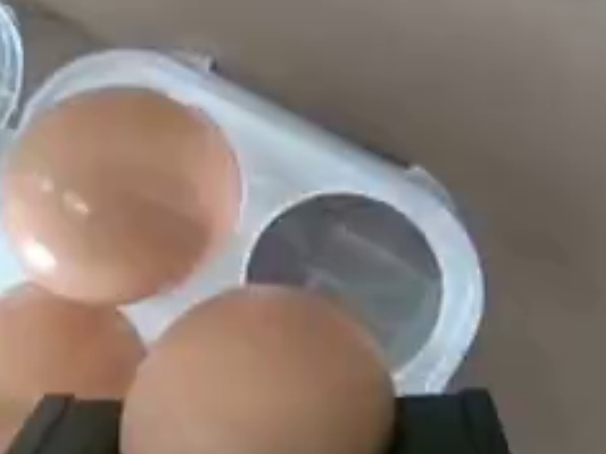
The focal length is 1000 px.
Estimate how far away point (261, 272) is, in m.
0.217
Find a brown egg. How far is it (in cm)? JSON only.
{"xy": [119, 179], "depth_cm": 18.3}
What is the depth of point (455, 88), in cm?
22.9
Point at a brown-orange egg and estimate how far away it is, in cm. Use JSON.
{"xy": [256, 416], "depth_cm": 12.3}
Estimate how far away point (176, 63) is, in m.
0.206
